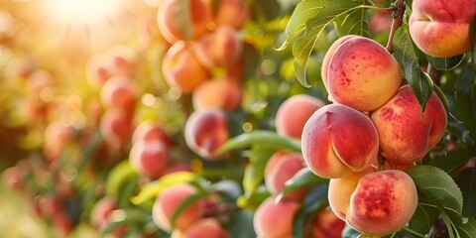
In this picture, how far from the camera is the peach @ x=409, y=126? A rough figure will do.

It's 954 mm away.

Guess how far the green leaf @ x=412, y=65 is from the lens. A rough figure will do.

Roughly 953 mm.

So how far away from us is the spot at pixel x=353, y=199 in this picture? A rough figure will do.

954 mm or so.

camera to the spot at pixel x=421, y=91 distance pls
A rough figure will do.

The spot at pixel x=421, y=91 sits about 935 mm away.

